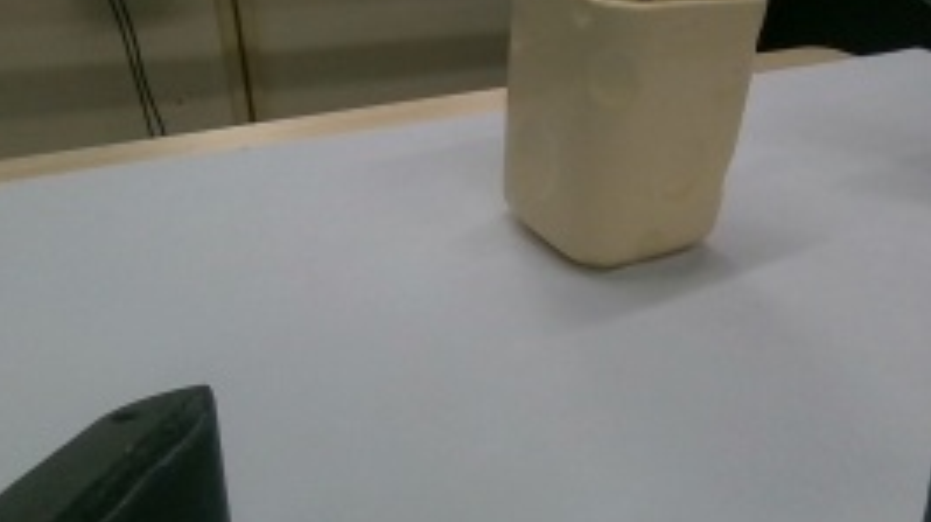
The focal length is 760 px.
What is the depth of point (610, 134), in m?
0.287
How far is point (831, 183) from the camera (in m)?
0.424
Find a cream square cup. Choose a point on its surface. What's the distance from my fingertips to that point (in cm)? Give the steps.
Where the fingertips would meet: at (566, 415), depth ~ 11.4 cm
Cream square cup: at (631, 68), depth ~ 27.3 cm
Forward = object depth - fingertip depth = 27.3 - 11.4 = 15.9 cm
Right of the fingertips ~ 3.7 cm
Down from the fingertips ~ -11.4 cm
Distance = sqrt(forward**2 + right**2 + down**2) = sqrt(15.9**2 + 3.7**2 + (-11.4)**2) = 19.9 cm
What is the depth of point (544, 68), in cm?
29.8
